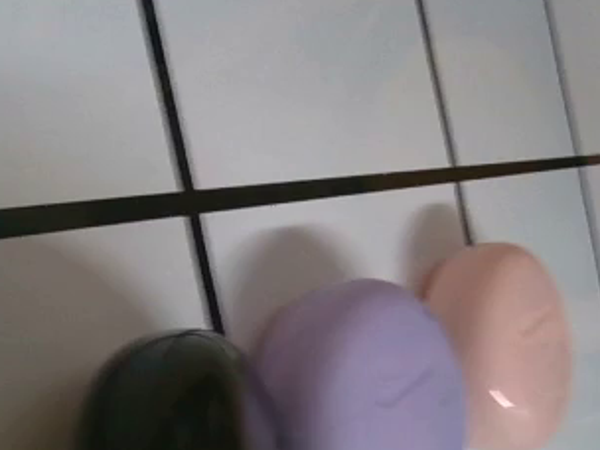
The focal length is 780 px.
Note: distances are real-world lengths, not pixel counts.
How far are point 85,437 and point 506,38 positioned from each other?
0.21 m

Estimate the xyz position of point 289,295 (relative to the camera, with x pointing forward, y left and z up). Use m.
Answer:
(0.146, 0.002, -0.013)

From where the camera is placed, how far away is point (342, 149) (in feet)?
0.56

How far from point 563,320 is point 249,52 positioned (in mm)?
102

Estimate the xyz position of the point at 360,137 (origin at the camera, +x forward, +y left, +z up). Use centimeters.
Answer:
(17.6, -1.3, 1.9)

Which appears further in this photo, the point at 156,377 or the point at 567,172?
the point at 567,172

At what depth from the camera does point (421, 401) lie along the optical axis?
13.7cm

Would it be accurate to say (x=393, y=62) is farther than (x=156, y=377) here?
Yes

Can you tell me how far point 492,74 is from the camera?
24.3 centimetres

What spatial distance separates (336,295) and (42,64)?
6.0cm

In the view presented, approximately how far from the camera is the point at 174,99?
0.13m

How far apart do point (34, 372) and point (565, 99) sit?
0.24 meters

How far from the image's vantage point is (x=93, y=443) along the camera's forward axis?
0.08 m

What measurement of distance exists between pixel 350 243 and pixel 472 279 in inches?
1.17

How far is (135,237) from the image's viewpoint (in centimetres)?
11.9

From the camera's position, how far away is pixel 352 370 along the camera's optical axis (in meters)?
0.12

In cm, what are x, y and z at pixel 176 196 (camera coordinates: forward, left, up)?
(12.8, 2.0, 0.5)

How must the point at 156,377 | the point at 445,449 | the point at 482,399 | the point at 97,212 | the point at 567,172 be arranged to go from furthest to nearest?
the point at 567,172 → the point at 482,399 → the point at 445,449 → the point at 97,212 → the point at 156,377

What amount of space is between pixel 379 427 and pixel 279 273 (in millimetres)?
34

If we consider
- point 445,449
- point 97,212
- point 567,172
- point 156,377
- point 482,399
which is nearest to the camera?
point 156,377

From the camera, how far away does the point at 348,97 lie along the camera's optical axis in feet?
0.58

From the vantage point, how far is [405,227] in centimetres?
18.5
